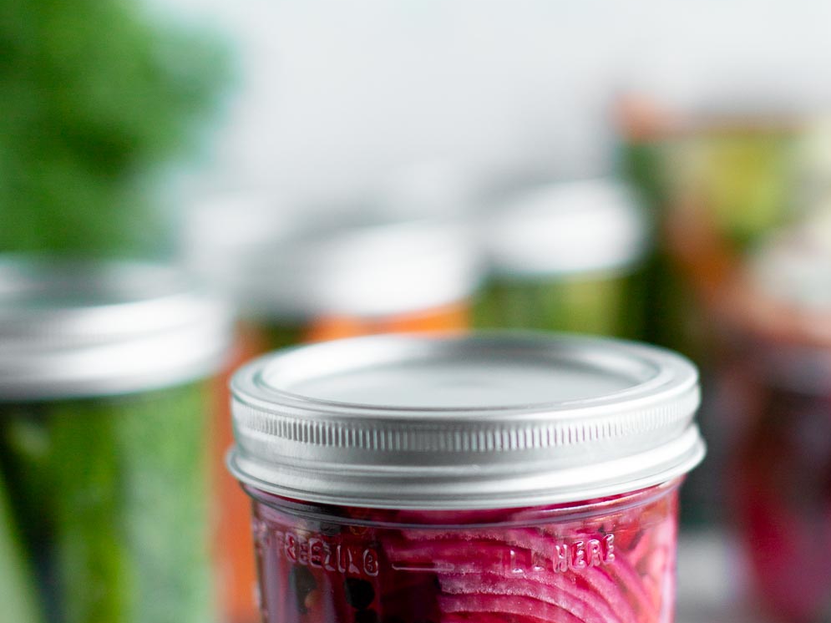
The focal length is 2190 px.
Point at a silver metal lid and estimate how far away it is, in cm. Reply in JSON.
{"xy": [466, 422], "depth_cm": 41.8}
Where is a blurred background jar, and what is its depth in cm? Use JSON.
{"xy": [313, 308], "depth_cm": 59.4}
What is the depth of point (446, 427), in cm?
41.8
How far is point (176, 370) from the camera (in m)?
0.534
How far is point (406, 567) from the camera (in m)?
0.420
